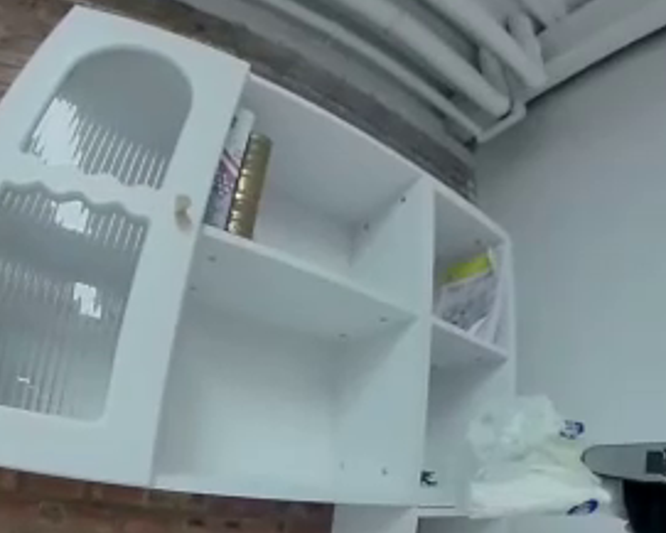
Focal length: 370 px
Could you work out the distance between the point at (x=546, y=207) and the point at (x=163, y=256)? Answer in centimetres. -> 130
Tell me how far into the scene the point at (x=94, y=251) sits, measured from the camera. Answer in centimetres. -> 38
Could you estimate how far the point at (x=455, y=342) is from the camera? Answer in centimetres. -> 73
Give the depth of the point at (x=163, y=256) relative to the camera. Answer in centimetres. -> 42
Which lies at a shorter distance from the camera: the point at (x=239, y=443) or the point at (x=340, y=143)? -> point at (x=239, y=443)
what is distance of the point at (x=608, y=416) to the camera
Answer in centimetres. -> 80
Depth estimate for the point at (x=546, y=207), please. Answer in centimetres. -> 129
